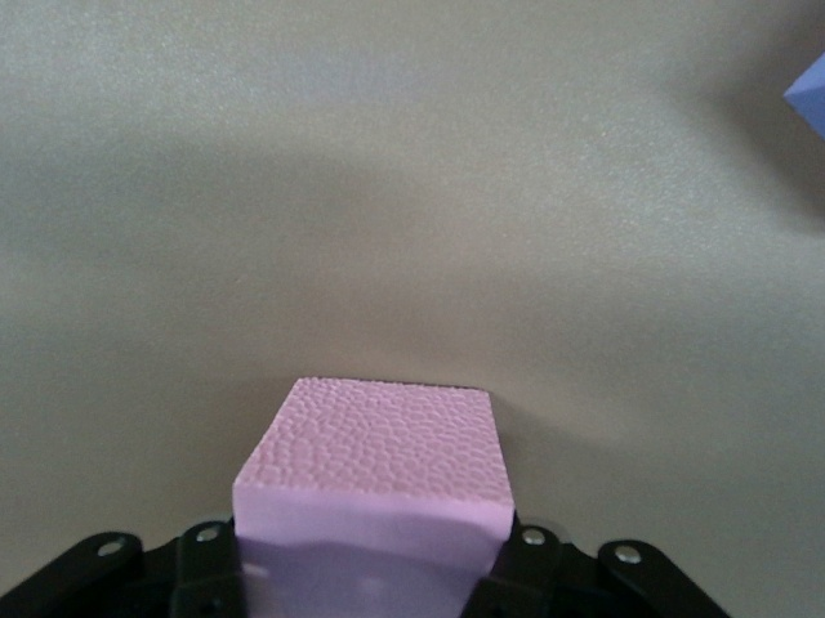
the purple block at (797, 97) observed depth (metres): 0.13
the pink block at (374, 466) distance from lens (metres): 0.12
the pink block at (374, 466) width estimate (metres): 0.06
